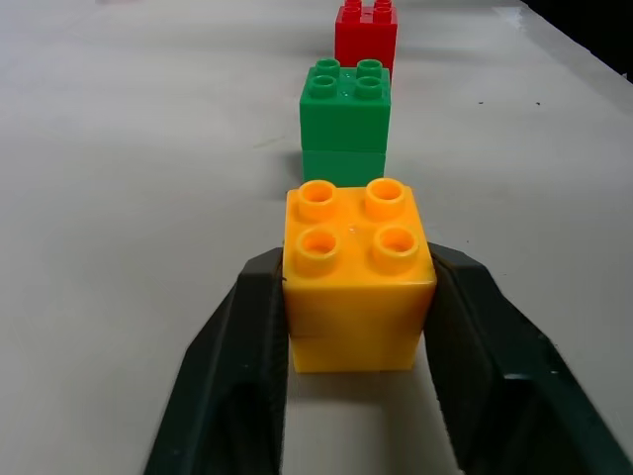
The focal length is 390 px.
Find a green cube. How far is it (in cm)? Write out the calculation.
Location: (346, 101)
Endpoints: (300, 103), (390, 106)
Size in pixels = √((390 − 300)² + (106 − 103)²) = 90 px
Physical size ≈ 2.9 cm
Depth = focal length × physical size / size in pixels = 390 × 2.9 / 90 = 12.6 cm
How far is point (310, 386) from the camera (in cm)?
8.9
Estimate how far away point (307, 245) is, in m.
0.084
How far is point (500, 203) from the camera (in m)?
0.141
